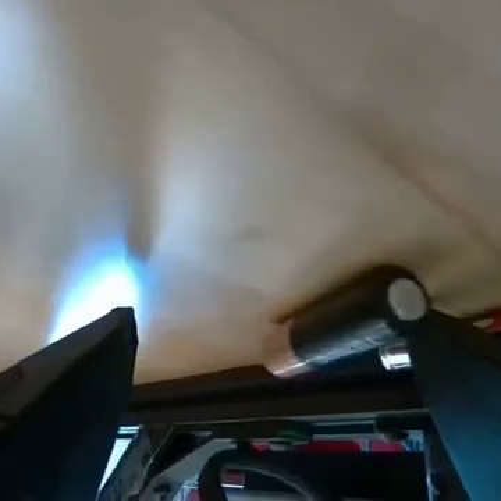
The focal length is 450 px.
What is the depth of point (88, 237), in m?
0.085
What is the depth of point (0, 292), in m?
0.117
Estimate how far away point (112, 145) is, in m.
0.060
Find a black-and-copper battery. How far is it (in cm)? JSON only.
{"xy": [352, 322], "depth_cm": 9.6}
